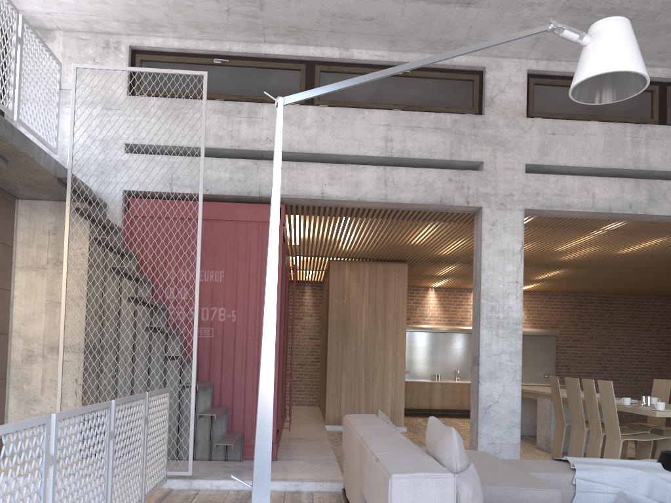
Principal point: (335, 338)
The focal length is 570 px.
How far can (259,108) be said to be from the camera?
6.90m

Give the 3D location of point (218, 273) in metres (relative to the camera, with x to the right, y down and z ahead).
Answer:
(-1.41, -0.78, 6.92)

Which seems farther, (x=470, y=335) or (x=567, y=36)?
(x=470, y=335)

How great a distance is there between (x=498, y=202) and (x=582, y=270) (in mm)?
5403

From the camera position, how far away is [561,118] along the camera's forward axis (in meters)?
7.21

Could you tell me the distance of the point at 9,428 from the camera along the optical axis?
8.38 feet

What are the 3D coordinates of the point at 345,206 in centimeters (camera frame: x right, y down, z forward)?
(13, -165, 721)

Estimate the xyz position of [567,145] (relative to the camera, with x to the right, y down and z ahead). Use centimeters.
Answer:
(288, -238, 712)

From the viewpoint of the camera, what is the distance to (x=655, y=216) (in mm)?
7235

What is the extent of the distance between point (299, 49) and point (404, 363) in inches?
229

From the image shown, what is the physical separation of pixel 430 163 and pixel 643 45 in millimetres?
2763

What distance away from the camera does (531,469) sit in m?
4.92

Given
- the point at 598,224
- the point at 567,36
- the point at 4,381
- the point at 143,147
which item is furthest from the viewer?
the point at 598,224

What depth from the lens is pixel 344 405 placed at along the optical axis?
35.3 feet

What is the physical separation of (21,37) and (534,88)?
571 cm

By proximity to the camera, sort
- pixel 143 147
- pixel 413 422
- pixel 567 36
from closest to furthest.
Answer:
pixel 567 36 < pixel 143 147 < pixel 413 422

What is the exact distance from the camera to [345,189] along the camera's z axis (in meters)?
6.93

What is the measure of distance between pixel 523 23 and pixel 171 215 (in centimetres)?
457

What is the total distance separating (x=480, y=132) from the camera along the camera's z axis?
7.06 m

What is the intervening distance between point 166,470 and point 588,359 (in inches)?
498

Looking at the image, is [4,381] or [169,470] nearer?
[169,470]

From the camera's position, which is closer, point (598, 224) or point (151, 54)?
point (151, 54)

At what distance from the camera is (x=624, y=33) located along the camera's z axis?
3.36 m
